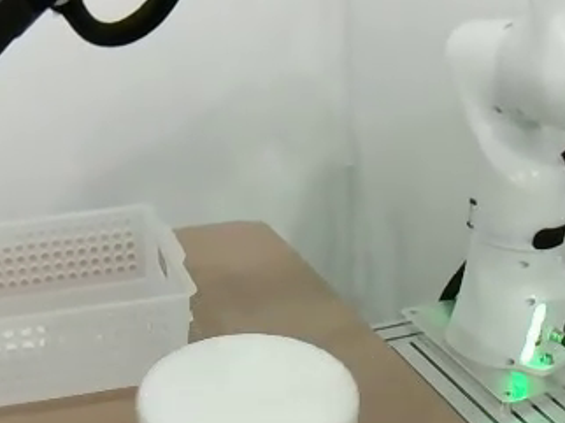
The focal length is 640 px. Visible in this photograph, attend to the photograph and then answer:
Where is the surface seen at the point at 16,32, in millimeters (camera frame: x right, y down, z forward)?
(-178, -125, 395)

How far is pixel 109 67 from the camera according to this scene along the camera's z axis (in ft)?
4.181

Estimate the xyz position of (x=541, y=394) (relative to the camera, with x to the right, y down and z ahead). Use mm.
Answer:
(298, 202, 663)

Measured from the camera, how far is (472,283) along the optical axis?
2.375 ft

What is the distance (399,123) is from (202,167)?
1.600ft

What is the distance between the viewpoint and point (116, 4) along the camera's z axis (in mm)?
1245

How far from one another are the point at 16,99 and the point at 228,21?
47.7 centimetres

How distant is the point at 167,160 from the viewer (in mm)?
1377

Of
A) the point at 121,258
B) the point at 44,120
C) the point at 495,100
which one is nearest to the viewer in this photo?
the point at 121,258

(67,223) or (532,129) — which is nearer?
(67,223)

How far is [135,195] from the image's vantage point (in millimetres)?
1373

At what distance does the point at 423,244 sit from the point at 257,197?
1.576 feet

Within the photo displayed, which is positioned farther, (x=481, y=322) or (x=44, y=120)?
(x=44, y=120)

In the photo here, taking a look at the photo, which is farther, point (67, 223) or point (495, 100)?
point (495, 100)

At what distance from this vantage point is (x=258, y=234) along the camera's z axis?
2.421ft

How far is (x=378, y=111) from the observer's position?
4.922 ft

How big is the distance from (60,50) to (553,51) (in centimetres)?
98.6

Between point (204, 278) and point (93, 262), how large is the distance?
0.360ft

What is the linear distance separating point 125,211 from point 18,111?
0.779 m

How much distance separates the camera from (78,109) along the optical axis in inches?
50.23

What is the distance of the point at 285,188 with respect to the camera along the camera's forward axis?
4.901 feet

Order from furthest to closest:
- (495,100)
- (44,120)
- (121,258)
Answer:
(44,120)
(495,100)
(121,258)

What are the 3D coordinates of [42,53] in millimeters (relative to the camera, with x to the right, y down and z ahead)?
(-485, -333, 1216)
